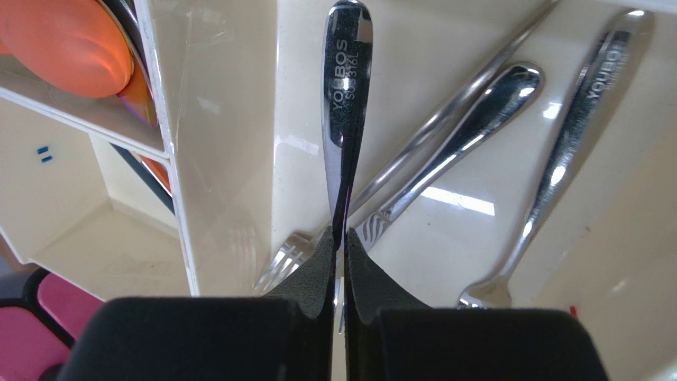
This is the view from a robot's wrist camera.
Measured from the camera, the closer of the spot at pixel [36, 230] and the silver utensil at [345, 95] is the silver utensil at [345, 95].
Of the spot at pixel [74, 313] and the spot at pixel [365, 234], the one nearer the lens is the spot at pixel [365, 234].
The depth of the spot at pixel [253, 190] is 194 mm.
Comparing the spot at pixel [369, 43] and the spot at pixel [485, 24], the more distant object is the spot at pixel [485, 24].
